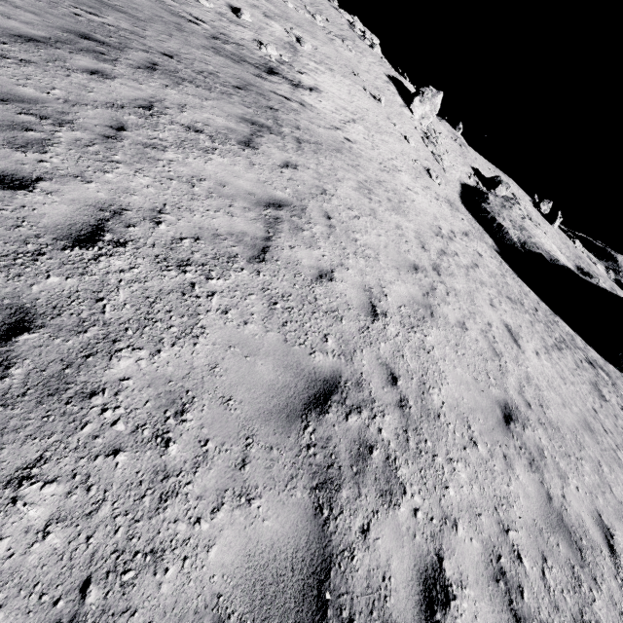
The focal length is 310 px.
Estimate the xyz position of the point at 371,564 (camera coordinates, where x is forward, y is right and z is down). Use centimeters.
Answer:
(257, 49, 209)

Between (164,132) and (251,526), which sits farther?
(164,132)

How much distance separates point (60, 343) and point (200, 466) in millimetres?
1523

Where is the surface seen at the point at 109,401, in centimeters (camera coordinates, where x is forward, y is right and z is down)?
(243, -158, 70)

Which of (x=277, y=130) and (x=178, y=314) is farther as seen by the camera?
(x=277, y=130)

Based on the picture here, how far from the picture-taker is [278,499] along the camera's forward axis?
2.56 metres

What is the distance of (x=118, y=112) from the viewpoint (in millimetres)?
5375

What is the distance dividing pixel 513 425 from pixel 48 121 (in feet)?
28.6

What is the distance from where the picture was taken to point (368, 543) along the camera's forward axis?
2676 mm

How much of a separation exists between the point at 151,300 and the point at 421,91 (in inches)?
1543

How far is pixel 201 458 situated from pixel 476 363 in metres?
5.86

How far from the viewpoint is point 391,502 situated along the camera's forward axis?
306 cm

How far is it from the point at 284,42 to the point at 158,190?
73.5 ft

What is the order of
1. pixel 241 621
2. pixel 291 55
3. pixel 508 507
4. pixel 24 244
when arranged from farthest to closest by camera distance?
pixel 291 55
pixel 508 507
pixel 24 244
pixel 241 621

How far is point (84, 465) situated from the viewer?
6.86ft

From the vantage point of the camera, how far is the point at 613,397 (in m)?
13.4

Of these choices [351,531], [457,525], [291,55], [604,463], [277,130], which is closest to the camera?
[351,531]

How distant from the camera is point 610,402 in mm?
12133

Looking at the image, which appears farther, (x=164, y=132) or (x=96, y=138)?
(x=164, y=132)

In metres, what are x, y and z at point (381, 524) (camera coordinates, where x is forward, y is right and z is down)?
(2.85, 0.64, 1.95)

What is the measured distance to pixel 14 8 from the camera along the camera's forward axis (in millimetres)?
6180

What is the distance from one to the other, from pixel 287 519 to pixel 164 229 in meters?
3.62

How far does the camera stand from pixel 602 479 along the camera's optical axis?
5.96m
